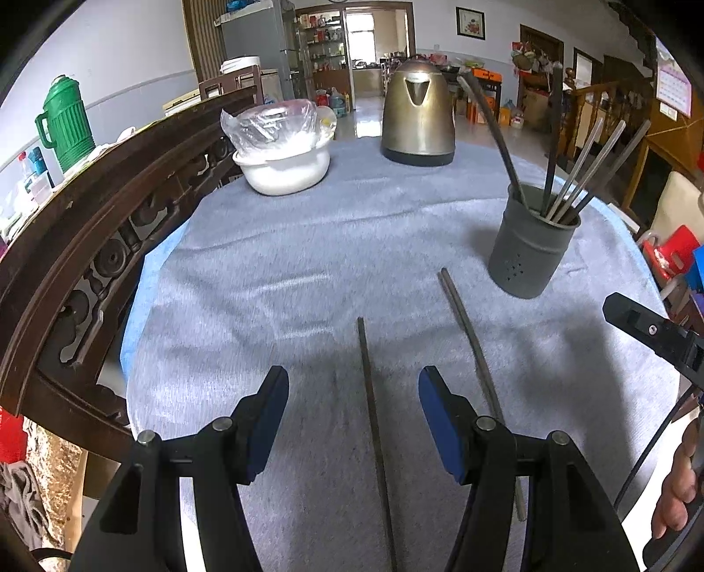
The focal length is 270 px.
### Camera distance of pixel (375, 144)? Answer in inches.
Looks like 22.8in.

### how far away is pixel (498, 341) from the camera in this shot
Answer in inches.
8.7in or so.

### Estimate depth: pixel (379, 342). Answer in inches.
It's roughly 9.3in from the lens.

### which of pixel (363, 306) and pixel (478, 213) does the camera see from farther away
Looks like pixel (478, 213).

